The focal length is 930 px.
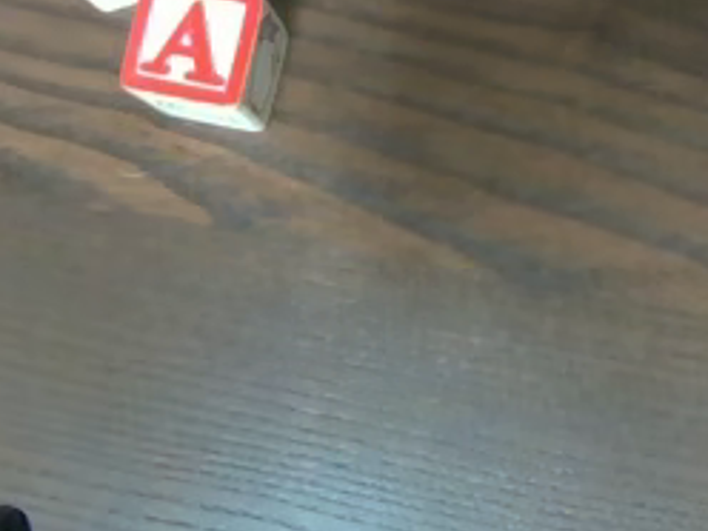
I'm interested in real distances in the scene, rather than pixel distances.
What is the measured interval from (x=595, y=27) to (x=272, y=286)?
0.369 ft

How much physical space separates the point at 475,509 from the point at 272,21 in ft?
0.449

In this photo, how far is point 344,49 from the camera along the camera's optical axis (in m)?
0.255

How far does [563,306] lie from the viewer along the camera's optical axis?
243mm

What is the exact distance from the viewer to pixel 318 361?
252 mm

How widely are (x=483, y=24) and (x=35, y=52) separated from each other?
0.406 feet

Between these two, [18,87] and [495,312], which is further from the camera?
[18,87]

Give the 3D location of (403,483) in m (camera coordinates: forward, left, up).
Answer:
(0.247, -0.014, -0.058)

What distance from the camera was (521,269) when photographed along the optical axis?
0.246 meters

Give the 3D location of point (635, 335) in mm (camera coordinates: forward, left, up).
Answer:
(240, -75, -19)

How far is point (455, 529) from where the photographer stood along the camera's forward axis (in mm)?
245

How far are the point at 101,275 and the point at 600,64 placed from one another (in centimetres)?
14.7

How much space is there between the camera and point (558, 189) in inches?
9.65

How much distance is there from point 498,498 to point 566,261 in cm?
6.5

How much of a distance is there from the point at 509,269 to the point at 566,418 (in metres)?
0.042

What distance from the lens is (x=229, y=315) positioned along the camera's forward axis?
256mm

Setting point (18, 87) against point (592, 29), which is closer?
point (592, 29)

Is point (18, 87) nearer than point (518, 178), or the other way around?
point (518, 178)

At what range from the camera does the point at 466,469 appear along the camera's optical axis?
245 mm

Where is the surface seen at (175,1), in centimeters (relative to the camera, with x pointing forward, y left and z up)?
(23.0, 4.2, 6.4)

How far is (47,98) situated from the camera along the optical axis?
0.266 m
